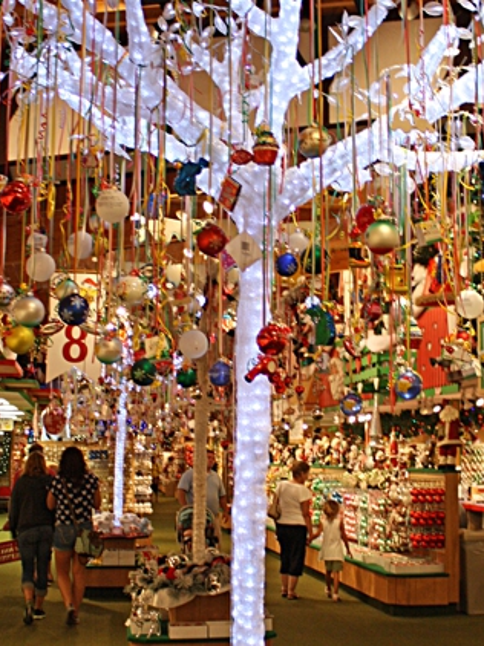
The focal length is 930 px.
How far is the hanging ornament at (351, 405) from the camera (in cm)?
605.1
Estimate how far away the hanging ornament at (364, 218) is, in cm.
376.0
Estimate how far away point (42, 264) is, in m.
3.828
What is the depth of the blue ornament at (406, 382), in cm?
493.0
